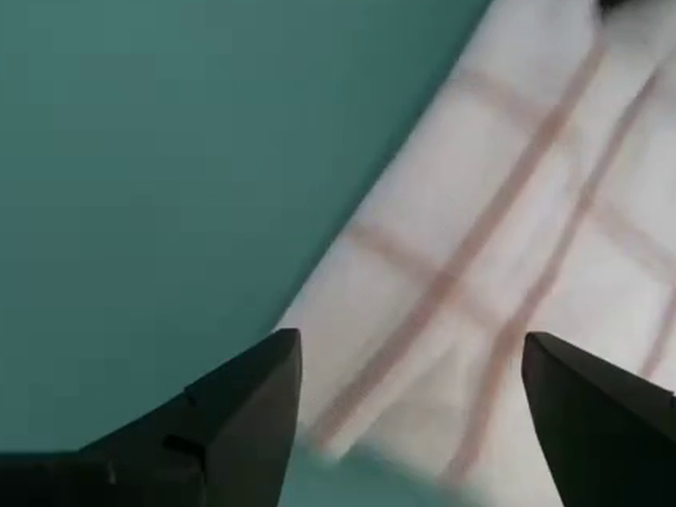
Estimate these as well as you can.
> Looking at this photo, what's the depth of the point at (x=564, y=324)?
20.7cm
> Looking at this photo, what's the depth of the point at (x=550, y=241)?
21.3cm
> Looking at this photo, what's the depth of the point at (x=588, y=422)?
7.7cm
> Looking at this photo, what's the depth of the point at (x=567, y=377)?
8.3cm
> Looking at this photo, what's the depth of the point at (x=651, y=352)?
21.1cm
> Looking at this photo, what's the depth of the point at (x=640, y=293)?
21.5cm
